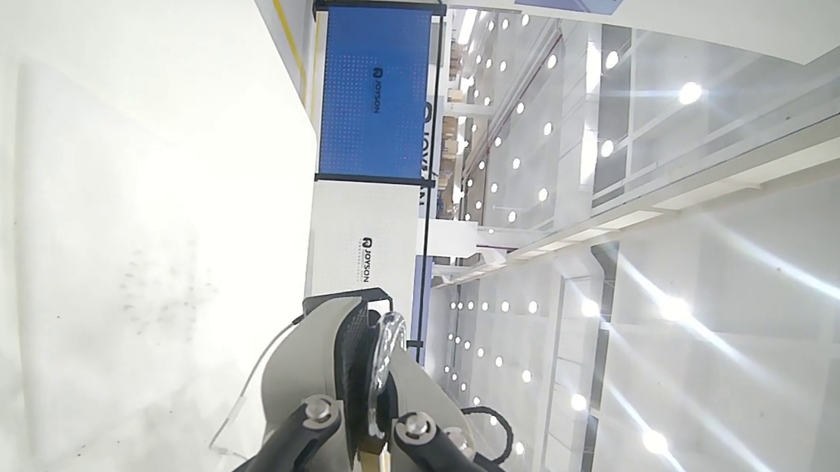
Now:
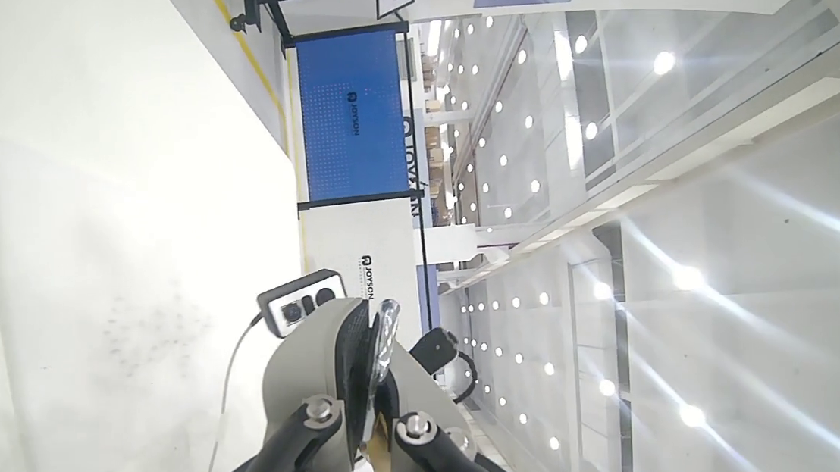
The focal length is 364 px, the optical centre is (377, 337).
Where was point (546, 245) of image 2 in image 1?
[543, 255]
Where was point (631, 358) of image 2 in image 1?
[605, 378]
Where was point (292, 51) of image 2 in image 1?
[323, 15]
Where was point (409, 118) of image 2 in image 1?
[430, 104]
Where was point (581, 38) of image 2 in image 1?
[613, 54]
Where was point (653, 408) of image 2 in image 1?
[618, 429]
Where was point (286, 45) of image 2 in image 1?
[318, 7]
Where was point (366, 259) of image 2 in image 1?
[367, 241]
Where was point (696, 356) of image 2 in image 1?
[668, 385]
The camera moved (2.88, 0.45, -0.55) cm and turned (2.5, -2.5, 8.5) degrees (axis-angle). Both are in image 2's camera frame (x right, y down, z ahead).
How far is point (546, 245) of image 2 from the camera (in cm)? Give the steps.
In image 1: (543, 255)
Lens distortion: small
Corrected for the turn = (543, 255) rotated by (-2.5, 2.5, -8.5) degrees = (548, 245)
Shift in x = 548 - 546 = 2 px, too small to triangulate
Estimated depth ≈ 567.8 cm
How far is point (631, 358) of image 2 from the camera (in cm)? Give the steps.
In image 1: (605, 378)
Lens distortion: small
Corrected for the turn = (605, 378) rotated by (-2.5, 2.5, -8.5) degrees = (634, 359)
Shift in x = 634 - 631 = 3 px, too small to triangulate
Estimated depth ≈ 477.6 cm
